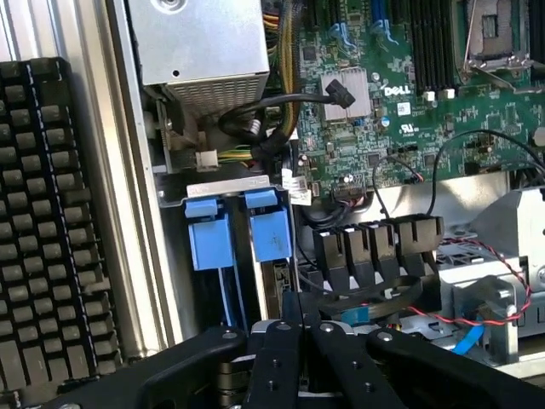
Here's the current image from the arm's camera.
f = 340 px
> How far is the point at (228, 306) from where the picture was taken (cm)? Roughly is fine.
Around 22 cm.
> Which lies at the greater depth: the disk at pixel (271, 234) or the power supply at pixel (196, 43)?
The disk is the farther one.
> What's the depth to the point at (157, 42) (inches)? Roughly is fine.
About 6 in from the camera.
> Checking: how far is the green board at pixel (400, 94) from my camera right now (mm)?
328 mm from the camera.
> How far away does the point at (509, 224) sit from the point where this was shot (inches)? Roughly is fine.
Roughly 11 in.
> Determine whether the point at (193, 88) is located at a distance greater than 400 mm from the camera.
no
